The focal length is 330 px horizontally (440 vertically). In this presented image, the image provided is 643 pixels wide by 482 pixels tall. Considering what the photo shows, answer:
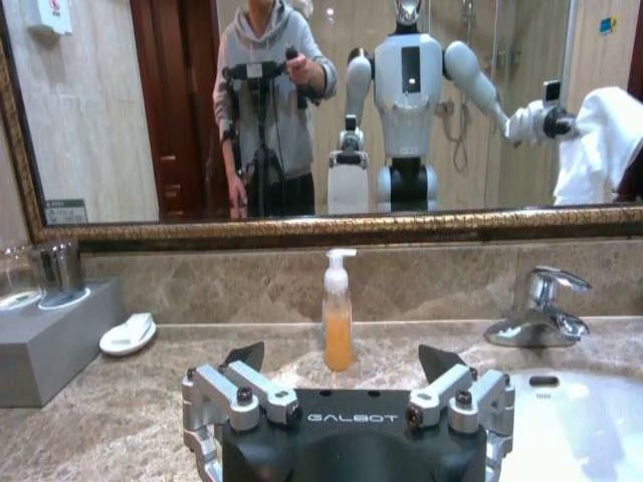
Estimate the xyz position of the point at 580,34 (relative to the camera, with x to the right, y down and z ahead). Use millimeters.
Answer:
(1385, -855, 1782)

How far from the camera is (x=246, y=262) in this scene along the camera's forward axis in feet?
1.943

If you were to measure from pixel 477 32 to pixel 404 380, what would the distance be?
97.65 inches

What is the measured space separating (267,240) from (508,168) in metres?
2.327

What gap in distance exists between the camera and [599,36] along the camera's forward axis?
165.5cm

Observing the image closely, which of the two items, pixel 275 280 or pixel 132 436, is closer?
pixel 132 436

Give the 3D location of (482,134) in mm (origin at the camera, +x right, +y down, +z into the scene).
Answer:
(1171, -617, 2441)

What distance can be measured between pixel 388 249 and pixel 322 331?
161 millimetres

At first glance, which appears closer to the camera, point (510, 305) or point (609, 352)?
point (609, 352)

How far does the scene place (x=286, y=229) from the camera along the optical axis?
57.4 centimetres

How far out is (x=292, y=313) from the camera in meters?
0.607

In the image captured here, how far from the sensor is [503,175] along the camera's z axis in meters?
2.427

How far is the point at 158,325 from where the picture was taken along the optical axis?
0.625 m

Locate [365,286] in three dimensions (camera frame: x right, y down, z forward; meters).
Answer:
(0.071, 0.057, 0.592)

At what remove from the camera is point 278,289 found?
599 millimetres

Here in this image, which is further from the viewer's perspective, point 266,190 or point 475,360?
point 266,190

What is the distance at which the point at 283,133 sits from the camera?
4.679ft

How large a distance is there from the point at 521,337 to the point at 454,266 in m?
0.132

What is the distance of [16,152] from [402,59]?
1008 mm

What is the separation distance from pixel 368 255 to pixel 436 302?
14.1 centimetres

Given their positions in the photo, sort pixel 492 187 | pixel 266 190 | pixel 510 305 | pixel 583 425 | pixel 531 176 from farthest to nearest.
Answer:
1. pixel 492 187
2. pixel 531 176
3. pixel 266 190
4. pixel 510 305
5. pixel 583 425

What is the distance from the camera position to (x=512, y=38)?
230.2 centimetres

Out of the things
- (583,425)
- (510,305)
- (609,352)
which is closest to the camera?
(583,425)
